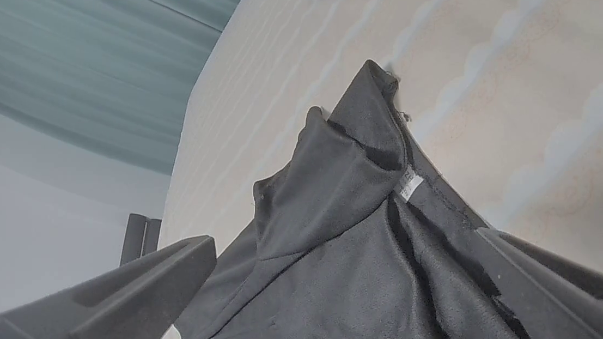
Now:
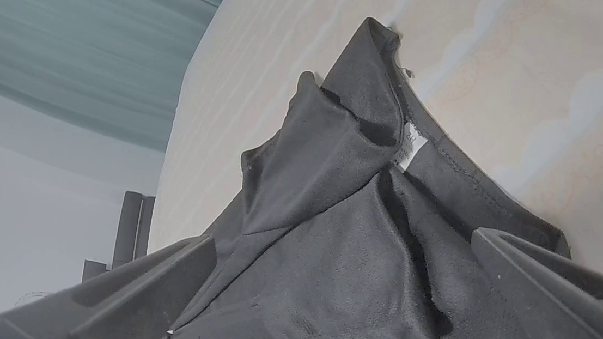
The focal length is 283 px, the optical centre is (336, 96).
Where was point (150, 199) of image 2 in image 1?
[155, 222]
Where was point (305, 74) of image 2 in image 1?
[312, 109]
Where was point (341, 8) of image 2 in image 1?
[343, 48]
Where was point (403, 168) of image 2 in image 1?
[405, 199]
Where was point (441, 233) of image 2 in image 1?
[441, 261]
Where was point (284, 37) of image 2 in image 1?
[289, 72]
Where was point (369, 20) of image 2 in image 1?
[369, 63]
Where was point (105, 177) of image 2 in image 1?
[109, 199]
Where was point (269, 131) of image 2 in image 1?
[280, 161]
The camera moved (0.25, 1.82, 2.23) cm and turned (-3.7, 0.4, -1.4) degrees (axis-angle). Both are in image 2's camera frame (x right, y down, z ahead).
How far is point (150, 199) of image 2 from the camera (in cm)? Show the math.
Same point in image 1: (155, 222)
Lens distortion: too large to triangulate
Estimated depth ≈ 202.3 cm
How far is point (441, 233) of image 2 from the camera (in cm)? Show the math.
Same point in image 1: (441, 261)
Lens distortion: too large to triangulate
Estimated depth ≈ 12.2 cm
